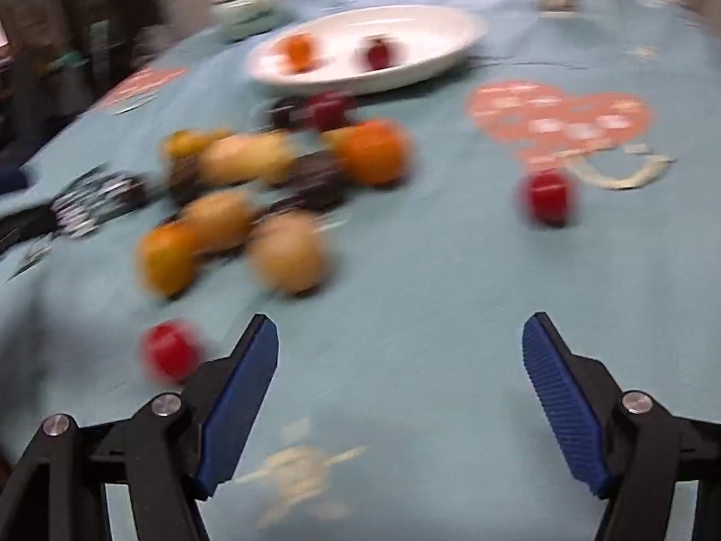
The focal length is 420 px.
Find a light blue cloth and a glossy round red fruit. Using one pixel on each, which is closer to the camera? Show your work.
Light blue cloth: at (466, 533), depth ≈ 11.6 cm
Glossy round red fruit: at (549, 190), depth ≈ 22.3 cm
Comparison: 11.6 < 22.3
Closer to the camera: light blue cloth
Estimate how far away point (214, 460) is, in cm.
6.0
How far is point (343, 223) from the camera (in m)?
0.257
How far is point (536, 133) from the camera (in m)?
0.301
